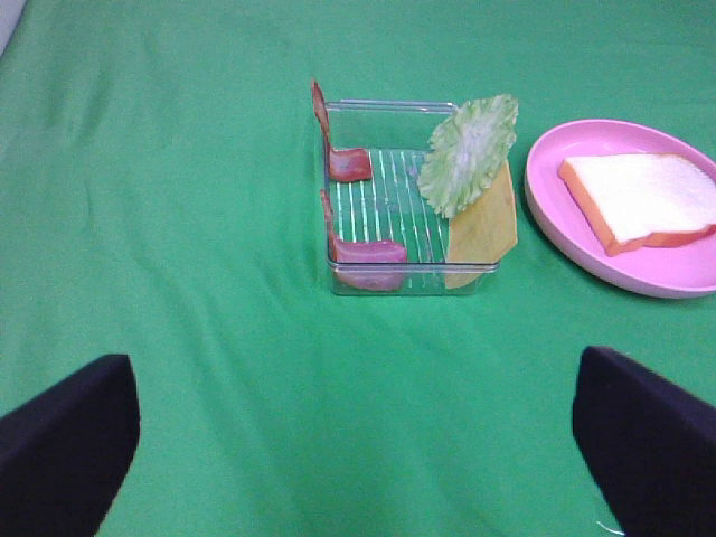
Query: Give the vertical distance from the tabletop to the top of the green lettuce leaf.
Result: 8.7 cm
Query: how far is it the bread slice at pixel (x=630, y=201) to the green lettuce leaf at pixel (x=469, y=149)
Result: 15.5 cm
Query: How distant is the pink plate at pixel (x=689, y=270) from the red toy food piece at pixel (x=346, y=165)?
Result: 31.8 cm
